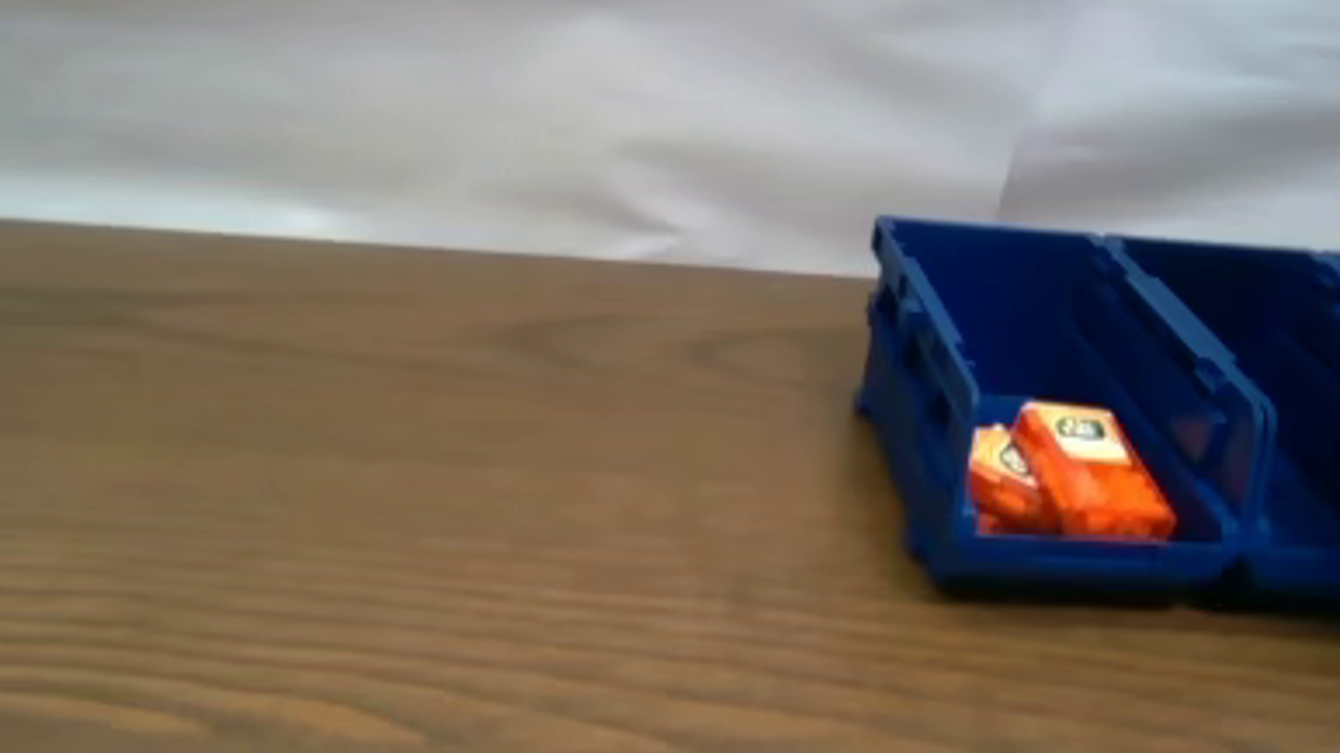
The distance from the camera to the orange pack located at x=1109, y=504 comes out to 0.378 m.
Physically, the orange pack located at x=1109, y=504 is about 0.054 m in length.
